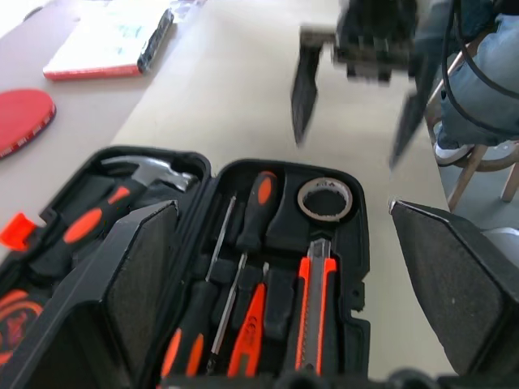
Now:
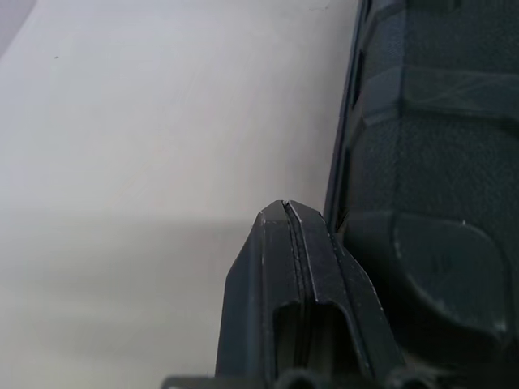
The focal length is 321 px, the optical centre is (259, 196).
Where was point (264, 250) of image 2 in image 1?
on the gripper
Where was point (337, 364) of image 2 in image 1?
on the gripper
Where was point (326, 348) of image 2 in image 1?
on the gripper
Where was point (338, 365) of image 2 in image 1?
on the gripper
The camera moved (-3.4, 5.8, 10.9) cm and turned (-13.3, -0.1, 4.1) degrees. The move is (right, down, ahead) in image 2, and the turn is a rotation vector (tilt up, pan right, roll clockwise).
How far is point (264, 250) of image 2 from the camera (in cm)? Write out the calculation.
Same point in image 1: it moves with the camera, so can't triangulate
Estimated depth ~ 6.6 cm
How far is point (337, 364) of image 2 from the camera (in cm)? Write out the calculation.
Same point in image 1: it moves with the camera, so can't triangulate
Estimated depth ~ 5.8 cm
